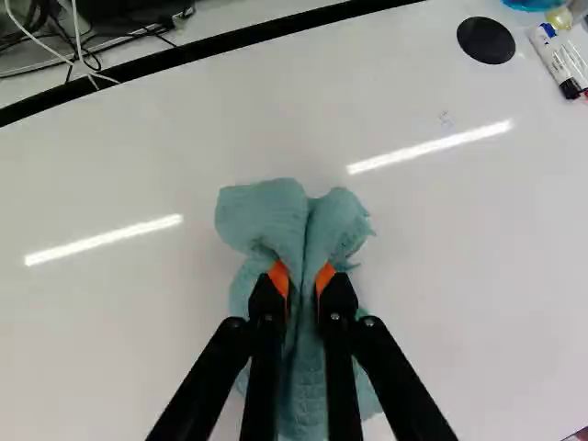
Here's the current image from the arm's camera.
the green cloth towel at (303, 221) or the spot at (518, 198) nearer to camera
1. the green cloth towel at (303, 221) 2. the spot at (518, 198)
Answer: 1. the green cloth towel at (303, 221)
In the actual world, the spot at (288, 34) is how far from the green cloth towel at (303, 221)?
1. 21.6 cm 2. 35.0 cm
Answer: 2. 35.0 cm
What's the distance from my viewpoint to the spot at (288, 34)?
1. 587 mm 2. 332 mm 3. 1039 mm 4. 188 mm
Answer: 2. 332 mm
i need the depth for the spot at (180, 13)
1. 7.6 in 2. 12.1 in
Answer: 2. 12.1 in
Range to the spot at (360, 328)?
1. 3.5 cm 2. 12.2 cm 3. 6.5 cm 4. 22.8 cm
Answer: 2. 12.2 cm
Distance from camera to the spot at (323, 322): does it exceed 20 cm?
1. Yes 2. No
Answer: 2. No
